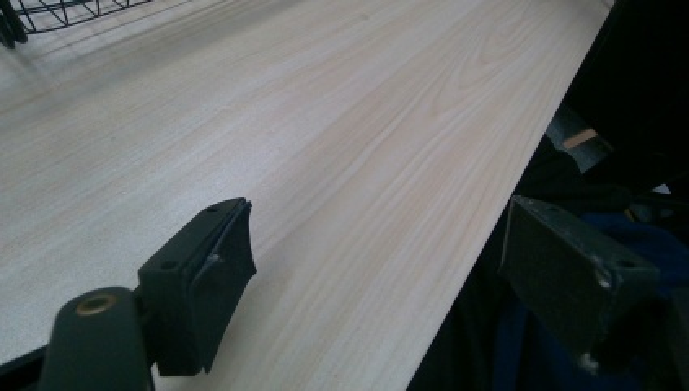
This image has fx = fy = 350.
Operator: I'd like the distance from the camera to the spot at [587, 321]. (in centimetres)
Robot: 7 centimetres
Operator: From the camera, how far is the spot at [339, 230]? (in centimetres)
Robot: 17 centimetres
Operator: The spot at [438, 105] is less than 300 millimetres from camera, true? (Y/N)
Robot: Y
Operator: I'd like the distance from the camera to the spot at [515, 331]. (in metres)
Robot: 0.25 metres
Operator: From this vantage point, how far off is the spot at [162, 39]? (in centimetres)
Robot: 17 centimetres
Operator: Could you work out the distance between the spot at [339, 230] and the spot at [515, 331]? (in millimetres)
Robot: 165 millimetres
